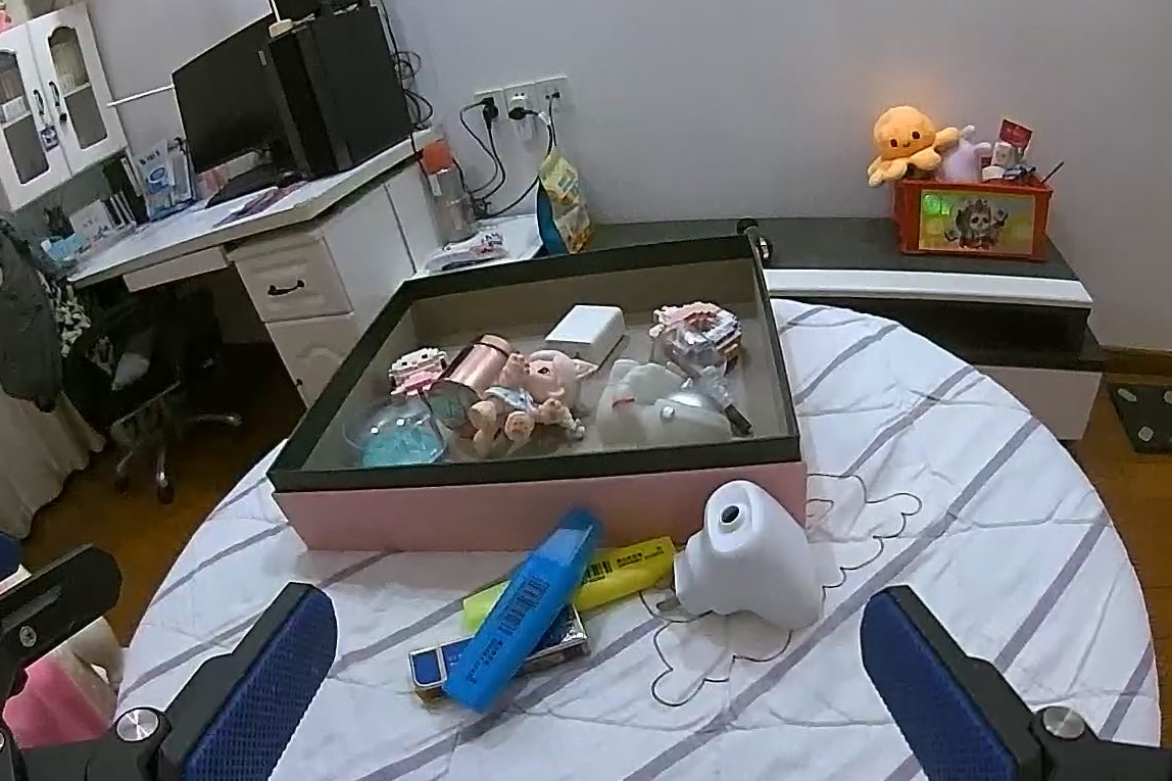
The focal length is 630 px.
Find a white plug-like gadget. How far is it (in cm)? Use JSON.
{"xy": [750, 556], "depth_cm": 23.4}
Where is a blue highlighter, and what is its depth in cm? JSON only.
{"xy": [523, 609], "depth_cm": 25.6}
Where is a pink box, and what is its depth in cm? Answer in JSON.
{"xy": [505, 510], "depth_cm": 30.1}
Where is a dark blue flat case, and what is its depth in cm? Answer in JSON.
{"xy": [429, 669], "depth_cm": 25.4}
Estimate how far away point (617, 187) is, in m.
1.47
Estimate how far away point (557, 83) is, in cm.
134.7
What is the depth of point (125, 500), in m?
1.71
